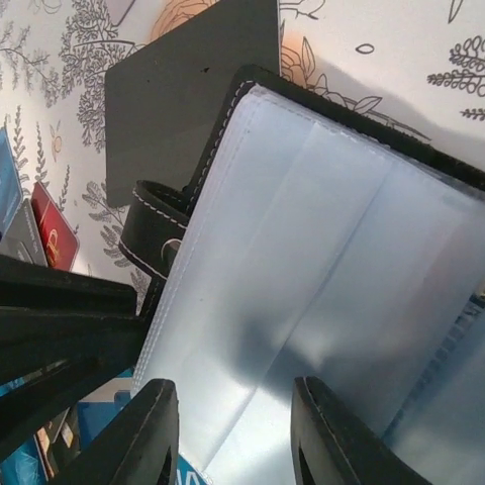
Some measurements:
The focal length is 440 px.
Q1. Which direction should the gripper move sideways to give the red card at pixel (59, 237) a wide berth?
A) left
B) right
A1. B

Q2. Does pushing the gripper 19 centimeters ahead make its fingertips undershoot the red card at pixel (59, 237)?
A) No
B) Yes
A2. A

